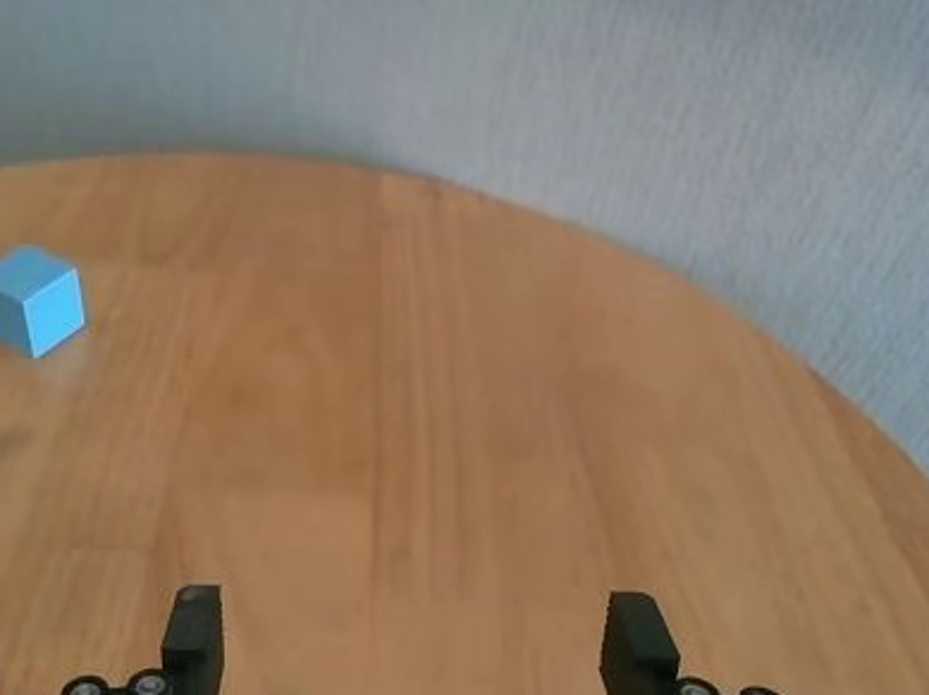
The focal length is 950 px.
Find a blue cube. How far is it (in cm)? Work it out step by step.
Position in the image: (27, 292)
Opposite edges: (4, 258), (60, 342)
Size in pixels = √((60 - 4)² + (342 - 258)²) = 101 px
Physical size ≈ 4.1 cm
Depth = focal length × physical size / size in pixels = 950 × 4.1 / 101 = 38.6 cm
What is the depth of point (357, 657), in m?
0.297
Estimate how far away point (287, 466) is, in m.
0.356
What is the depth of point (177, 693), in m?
0.142
